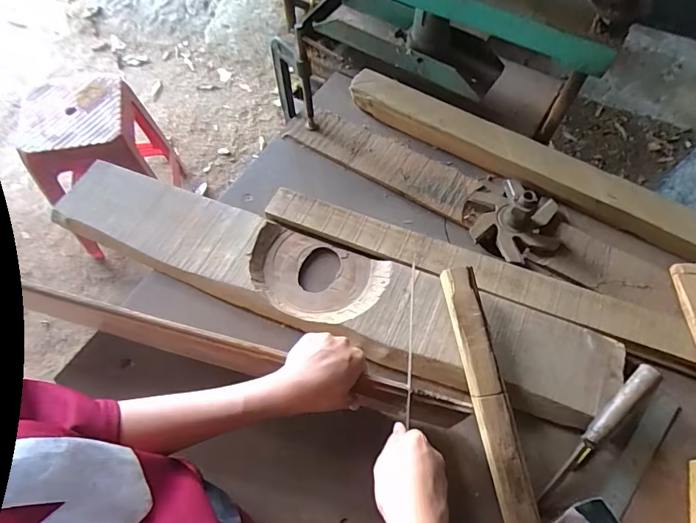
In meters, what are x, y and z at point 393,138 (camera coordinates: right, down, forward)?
(0.080, -0.213, 0.750)

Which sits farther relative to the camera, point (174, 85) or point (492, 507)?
point (174, 85)

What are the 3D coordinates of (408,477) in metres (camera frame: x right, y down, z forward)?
(0.049, 0.175, 0.349)

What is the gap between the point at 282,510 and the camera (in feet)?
1.67

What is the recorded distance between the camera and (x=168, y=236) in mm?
646

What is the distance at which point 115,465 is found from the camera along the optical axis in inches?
11.26

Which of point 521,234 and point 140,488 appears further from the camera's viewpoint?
point 521,234

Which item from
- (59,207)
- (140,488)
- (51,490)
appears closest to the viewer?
(51,490)

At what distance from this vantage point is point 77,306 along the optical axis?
1.593ft

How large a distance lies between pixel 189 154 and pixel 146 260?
3.866 ft

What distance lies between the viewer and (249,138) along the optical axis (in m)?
1.74

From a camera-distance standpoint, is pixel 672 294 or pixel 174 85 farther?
pixel 174 85

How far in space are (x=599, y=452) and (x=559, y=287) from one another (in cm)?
21.1

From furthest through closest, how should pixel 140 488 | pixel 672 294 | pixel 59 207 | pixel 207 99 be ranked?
pixel 207 99 → pixel 59 207 → pixel 672 294 → pixel 140 488

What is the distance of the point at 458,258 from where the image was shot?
63.2 centimetres

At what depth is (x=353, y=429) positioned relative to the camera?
1.792ft

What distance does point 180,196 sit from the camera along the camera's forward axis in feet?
2.22

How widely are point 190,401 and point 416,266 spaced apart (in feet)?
1.17

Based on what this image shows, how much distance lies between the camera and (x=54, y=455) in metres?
0.26

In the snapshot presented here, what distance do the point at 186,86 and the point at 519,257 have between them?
1721 mm

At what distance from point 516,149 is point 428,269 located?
263 mm

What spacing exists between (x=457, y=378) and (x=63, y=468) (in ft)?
1.39

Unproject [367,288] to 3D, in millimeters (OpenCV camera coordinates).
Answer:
(28, 38, 612)
